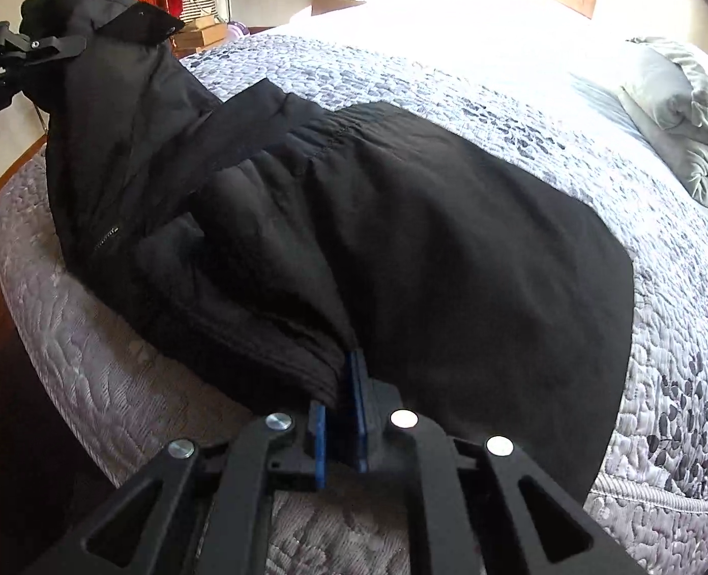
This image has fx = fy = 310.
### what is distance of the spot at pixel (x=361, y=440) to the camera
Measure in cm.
7.4 cm.

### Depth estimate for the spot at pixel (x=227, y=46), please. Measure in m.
0.568 m.

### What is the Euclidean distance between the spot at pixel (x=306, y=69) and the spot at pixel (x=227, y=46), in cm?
34.5 cm.

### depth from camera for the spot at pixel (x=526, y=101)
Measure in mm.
527 mm.

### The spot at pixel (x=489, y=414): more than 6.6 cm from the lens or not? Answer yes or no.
Yes.

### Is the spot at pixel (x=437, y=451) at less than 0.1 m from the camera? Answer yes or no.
Yes.

